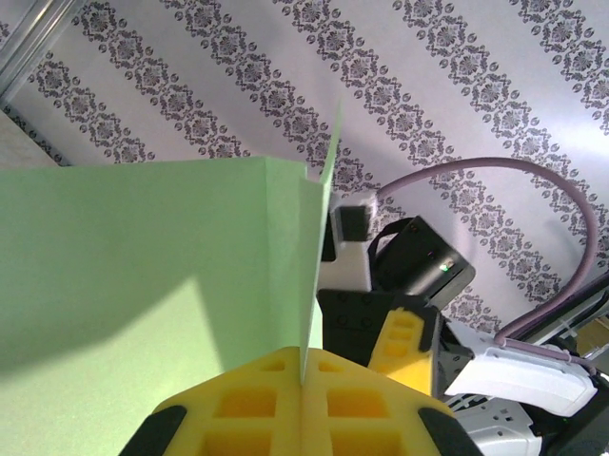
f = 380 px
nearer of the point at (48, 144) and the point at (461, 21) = point at (461, 21)
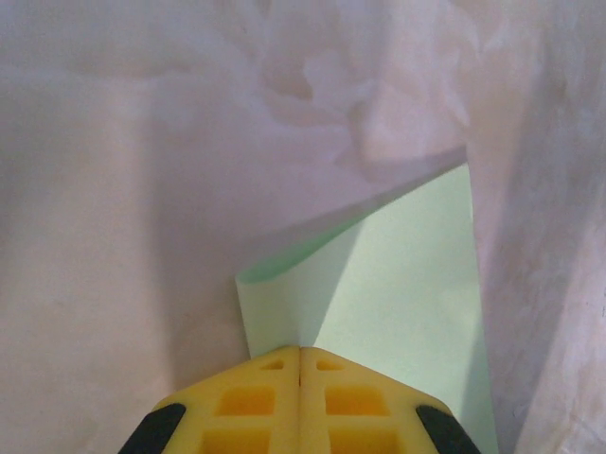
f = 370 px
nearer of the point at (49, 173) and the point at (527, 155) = point at (49, 173)
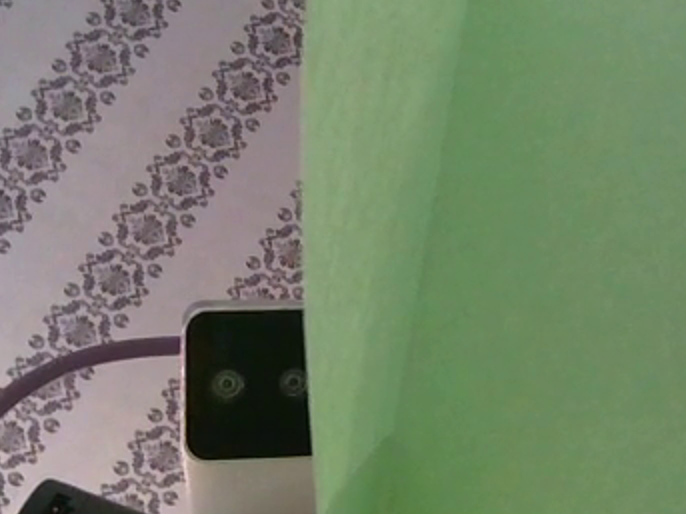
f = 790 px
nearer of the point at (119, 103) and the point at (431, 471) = point at (431, 471)
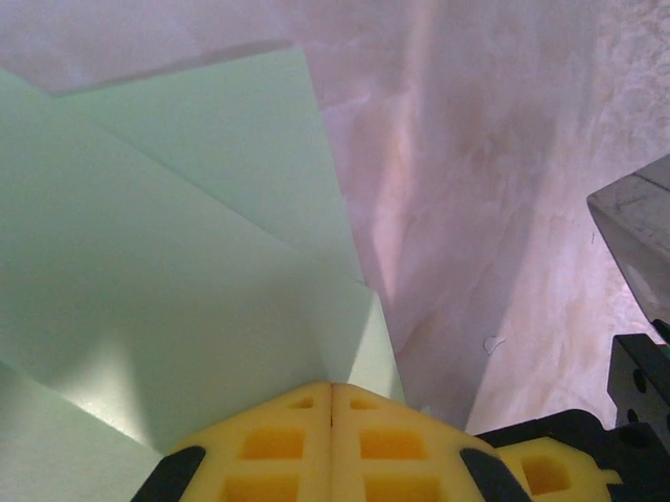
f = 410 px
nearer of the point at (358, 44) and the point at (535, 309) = point at (358, 44)
